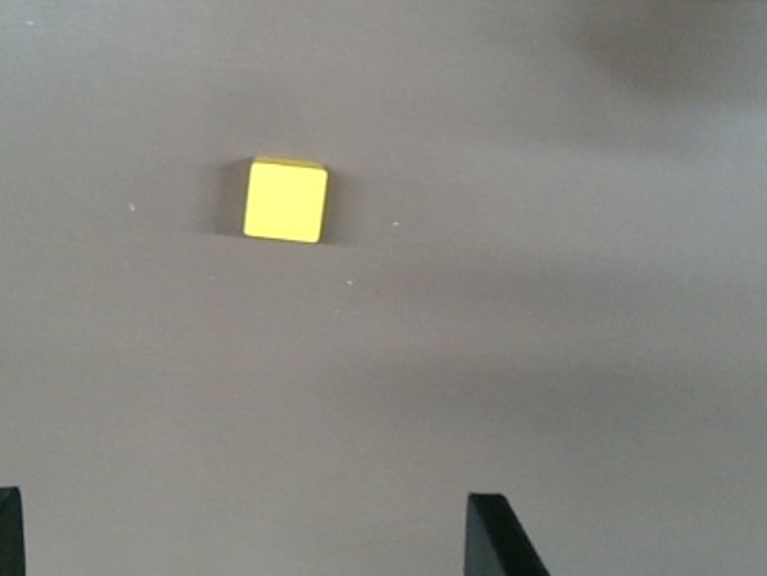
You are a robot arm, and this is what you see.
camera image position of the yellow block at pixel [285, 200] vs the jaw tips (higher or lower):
higher
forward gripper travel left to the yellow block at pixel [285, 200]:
345 mm
